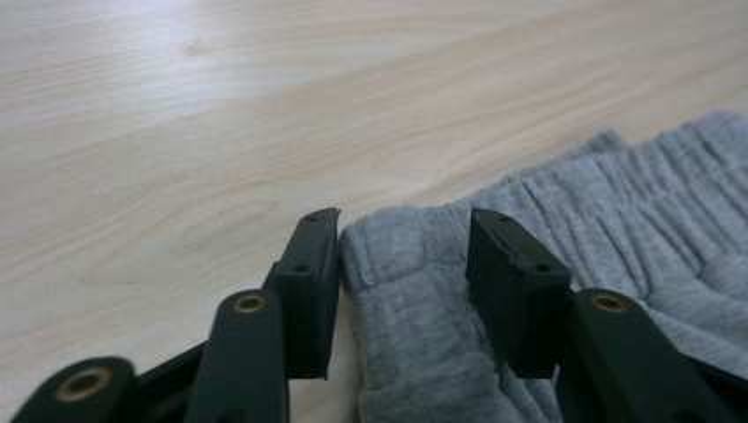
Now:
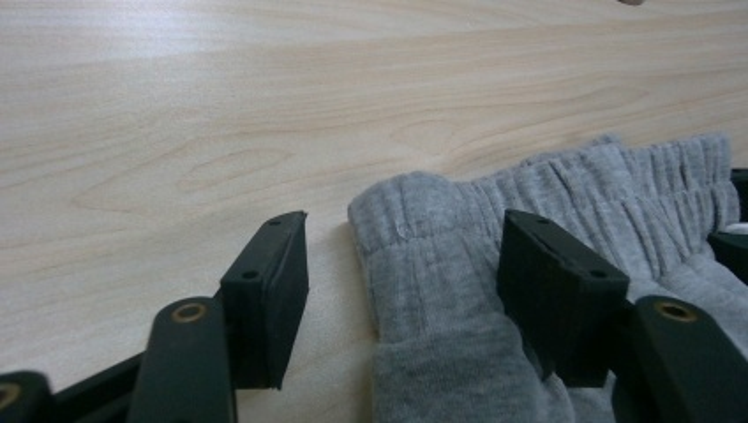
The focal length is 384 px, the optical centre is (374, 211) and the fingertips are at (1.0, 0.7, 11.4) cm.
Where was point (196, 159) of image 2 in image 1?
[188, 223]
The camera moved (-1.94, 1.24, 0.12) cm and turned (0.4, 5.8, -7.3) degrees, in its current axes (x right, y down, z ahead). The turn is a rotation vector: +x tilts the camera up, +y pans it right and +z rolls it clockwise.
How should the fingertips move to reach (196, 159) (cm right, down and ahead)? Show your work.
Same point in image 1: (188, 223)
Lens distortion: small
Corrected for the turn = (188, 223) rotated by (-0.4, -5.8, 7.3) degrees = (137, 199)
Parallax in x = 137 - 196 = -59 px
Pixels from centre = 137 - 374 = -237 px
Depth = (focal length * move right - pixels from centre * move ahead) / parallax = (384 * (-1.94) - (-237) * 0.12) / (-59) = (-744.96 - (-28.44)) / (-59) = -716.52 / (-59) = 12.1 cm
Right of the camera = (x - centre x) * depth / focal length = (196 - 374) * 12.1 / 384 = -5.6 cm
Down from the camera = (y - centre y) * depth / focal length = (159 - 211) * 12.1 / 384 = -1.6 cm
From the fingertips = (right, down, depth) - fingertips = (-5.6, -1.6, 12.1) - (1.0, 0.7, 11.4) = (-6.6, -2.3, 0.7) cm
Is that point where the fingertips would close? no
